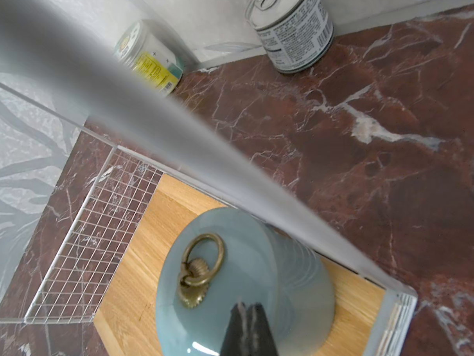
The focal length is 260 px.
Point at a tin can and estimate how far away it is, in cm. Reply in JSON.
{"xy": [287, 14], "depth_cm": 23.9}
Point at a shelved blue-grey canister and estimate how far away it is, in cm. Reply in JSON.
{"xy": [245, 262], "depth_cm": 12.8}
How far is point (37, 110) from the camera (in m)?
0.628
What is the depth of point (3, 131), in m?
0.586
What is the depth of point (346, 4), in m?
0.275
